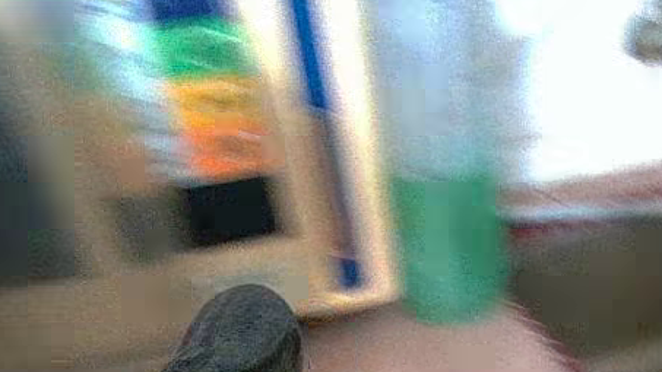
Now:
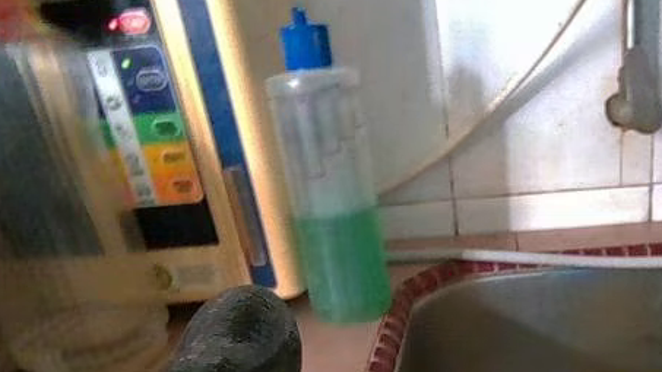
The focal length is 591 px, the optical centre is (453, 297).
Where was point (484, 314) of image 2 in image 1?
[550, 281]
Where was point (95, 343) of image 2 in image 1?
out of view
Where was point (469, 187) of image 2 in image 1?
hidden
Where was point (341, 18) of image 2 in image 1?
out of view
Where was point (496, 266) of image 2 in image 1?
[553, 223]
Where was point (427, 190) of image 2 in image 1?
hidden
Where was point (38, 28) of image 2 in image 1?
out of view
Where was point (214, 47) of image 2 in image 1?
out of view
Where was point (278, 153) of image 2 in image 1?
[385, 85]
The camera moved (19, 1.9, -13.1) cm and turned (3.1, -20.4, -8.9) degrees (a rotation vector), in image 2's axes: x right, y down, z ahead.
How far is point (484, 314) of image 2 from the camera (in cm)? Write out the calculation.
In image 1: (550, 281)
Lens distortion: small
With the camera's turn undone = (550, 281) rotated by (-3.1, 20.4, 8.9) degrees = (789, 349)
Disparity in x = 789 - 484 = 305 px
Pixels from centre = 789 - 453 = 336 px
Depth = (focal length * move right - pixels from centre * move ahead) / disparity = (591 * 19 - 336 * (-13.1)) / 305 = (11229 - (-4401.6)) / 305 = 15630.6 / 305 = 51.2 cm
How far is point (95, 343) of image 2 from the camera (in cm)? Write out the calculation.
In image 1: out of view, so can't triangulate
Depth ~ 38.1 cm
